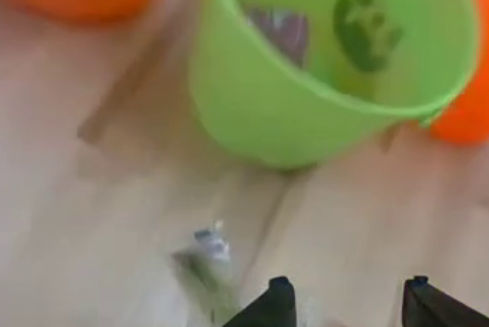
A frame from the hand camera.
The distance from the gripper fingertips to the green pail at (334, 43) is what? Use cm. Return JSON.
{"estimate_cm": 25.4}
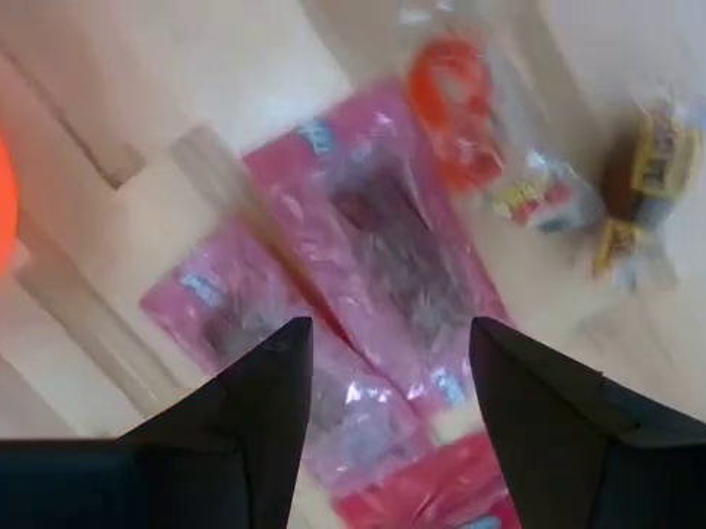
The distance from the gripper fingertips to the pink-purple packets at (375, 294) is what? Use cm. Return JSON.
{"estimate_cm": 6.1}
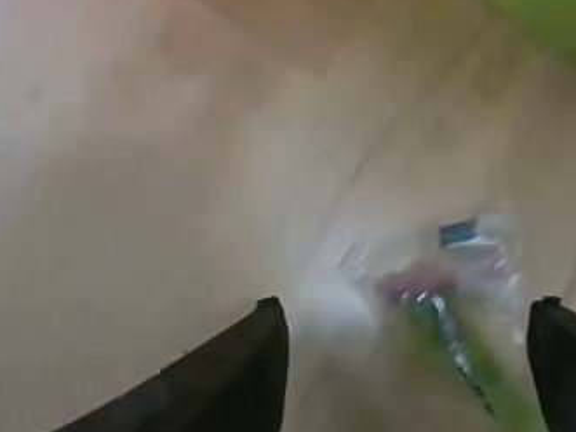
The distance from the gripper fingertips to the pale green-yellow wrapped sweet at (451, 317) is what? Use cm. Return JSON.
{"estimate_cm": 2.0}
